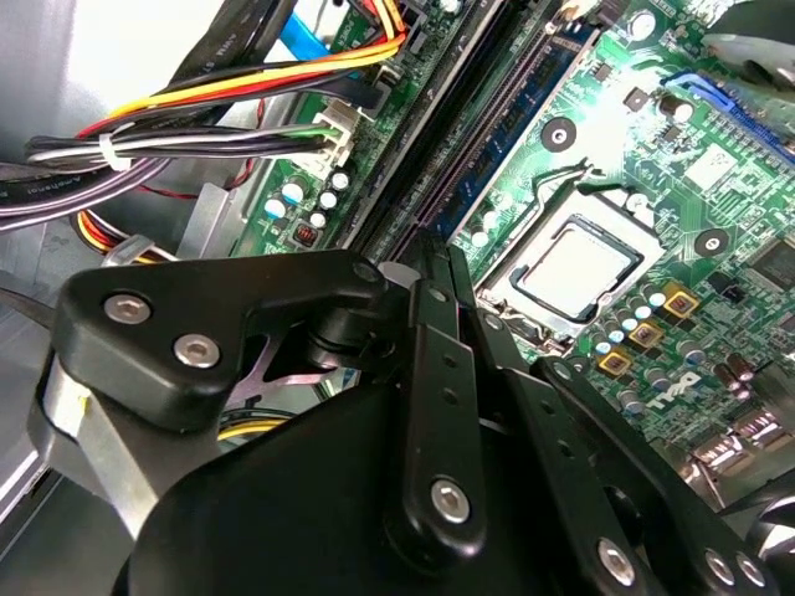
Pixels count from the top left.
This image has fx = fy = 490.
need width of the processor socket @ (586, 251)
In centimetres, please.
The physical width of the processor socket @ (586, 251) comes out to 5.7 cm.
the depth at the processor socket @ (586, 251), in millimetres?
The depth of the processor socket @ (586, 251) is 186 mm.
